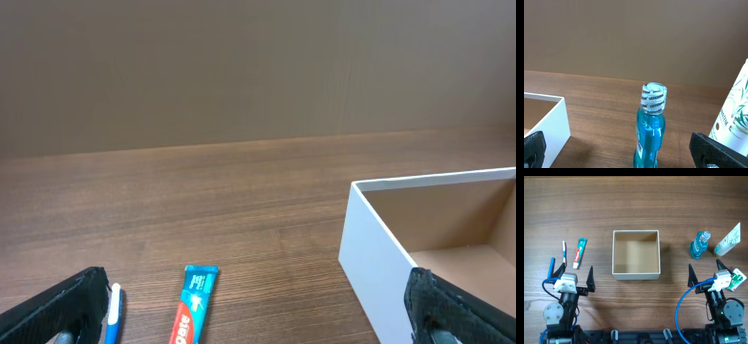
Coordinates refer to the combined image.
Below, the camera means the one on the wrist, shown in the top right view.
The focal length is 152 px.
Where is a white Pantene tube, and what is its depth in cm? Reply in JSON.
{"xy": [742, 116], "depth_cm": 15.4}
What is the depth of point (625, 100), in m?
0.487
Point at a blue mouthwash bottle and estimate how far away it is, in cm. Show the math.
Pixel: (650, 128)
Edge pixels: (636, 124), (665, 126)
Span in pixels = √((665 − 636)² + (126 − 124)²) = 29 px
True span ≈ 3.7 cm
Depth = focal length × true span / span in pixels = 152 × 3.7 / 29 = 19.4 cm
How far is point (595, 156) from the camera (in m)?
0.299
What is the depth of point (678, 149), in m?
0.318
